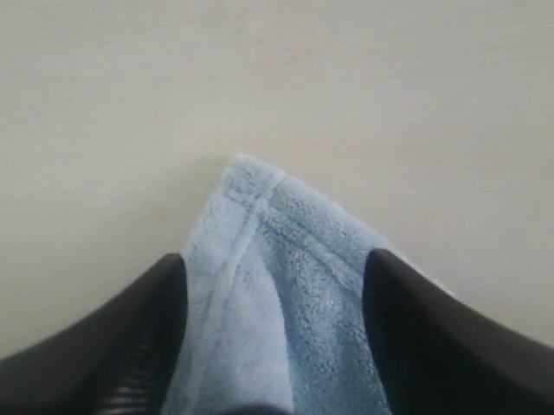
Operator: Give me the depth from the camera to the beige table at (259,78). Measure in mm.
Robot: 186
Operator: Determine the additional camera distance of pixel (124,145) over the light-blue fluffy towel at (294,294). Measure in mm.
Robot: 44
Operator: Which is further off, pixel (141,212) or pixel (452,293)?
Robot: pixel (141,212)
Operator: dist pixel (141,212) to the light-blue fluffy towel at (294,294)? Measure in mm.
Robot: 81
